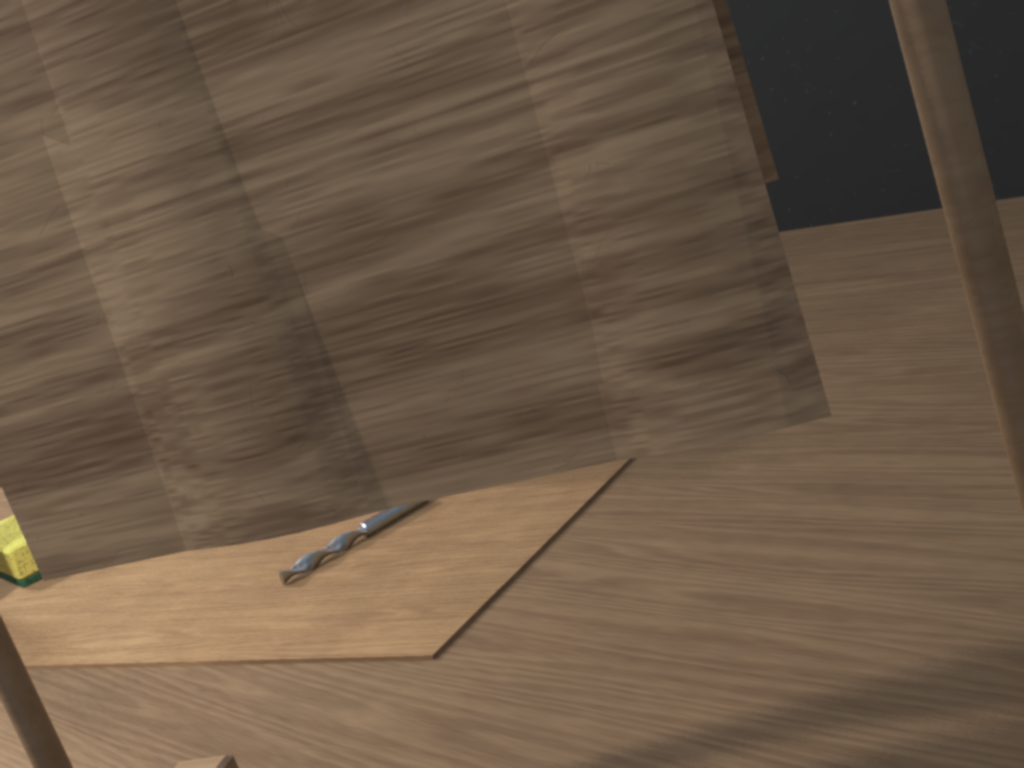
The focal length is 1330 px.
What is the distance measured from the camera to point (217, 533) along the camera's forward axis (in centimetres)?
43.7

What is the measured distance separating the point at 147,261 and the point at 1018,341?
0.255 metres

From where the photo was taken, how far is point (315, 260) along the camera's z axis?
396 mm

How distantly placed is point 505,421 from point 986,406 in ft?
1.349

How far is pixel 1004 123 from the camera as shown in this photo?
3.651 ft

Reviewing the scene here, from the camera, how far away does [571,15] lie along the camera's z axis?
1.147 ft

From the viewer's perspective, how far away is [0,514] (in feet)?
4.249

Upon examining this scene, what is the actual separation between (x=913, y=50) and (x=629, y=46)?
0.071 m

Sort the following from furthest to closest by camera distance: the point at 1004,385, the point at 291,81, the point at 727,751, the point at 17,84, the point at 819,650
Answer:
the point at 819,650, the point at 727,751, the point at 17,84, the point at 291,81, the point at 1004,385

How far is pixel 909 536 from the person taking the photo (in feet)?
1.972

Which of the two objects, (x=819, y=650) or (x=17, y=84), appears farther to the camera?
(x=819, y=650)

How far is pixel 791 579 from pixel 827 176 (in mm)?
736

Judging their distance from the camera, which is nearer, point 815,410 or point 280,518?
point 815,410

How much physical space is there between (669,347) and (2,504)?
1.124 metres

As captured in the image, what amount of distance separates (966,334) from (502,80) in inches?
22.03

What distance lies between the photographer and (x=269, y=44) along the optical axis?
14.93 inches

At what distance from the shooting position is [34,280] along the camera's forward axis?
43.0 centimetres

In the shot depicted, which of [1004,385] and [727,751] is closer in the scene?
[1004,385]

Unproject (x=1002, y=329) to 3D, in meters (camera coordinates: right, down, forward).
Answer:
(0.129, -0.014, 0.350)

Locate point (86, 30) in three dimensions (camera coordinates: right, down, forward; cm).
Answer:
(-12.6, -10.5, 39.5)

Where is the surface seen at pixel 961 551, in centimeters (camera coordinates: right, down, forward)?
(19.3, 7.2, 57.1)

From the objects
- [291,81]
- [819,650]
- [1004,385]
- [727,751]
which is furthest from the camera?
[819,650]

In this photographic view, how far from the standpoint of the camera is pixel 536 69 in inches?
14.07
